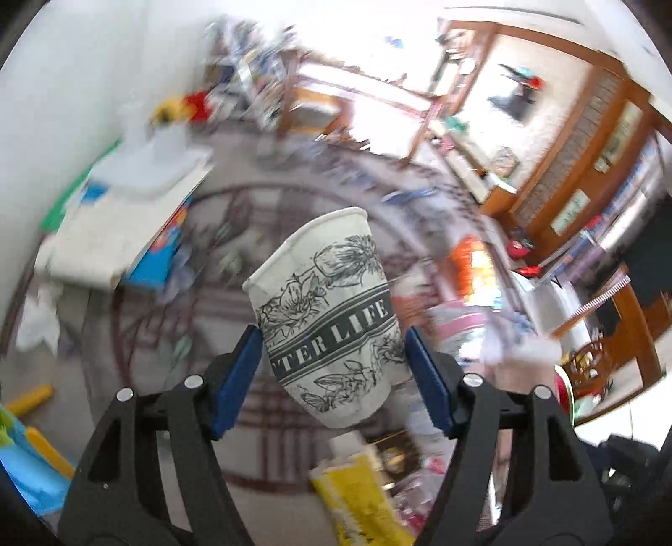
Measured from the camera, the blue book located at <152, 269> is 24.3 centimetres away.
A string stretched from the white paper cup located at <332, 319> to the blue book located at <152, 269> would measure 25.2 centimetres.
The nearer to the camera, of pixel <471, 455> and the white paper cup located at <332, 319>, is pixel <471, 455>.
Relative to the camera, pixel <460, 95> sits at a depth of 302.9 centimetres.
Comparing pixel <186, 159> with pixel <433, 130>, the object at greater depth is pixel <433, 130>.
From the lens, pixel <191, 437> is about 4.8 centimetres away.
